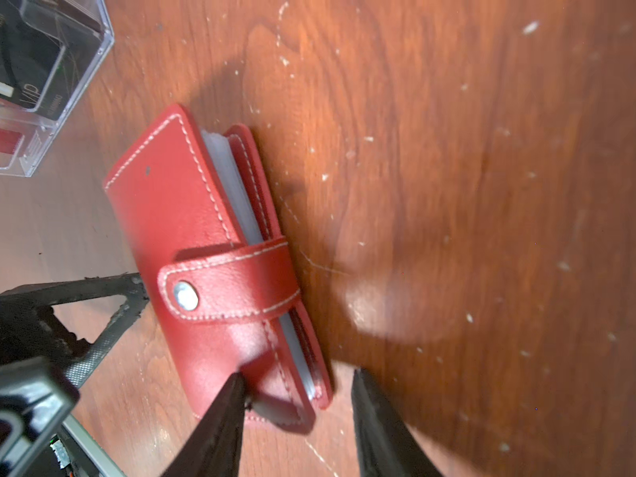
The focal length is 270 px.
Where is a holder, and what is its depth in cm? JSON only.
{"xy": [188, 215], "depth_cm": 8.8}
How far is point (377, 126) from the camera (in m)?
0.076
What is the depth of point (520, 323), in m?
0.067
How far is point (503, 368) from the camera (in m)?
0.071
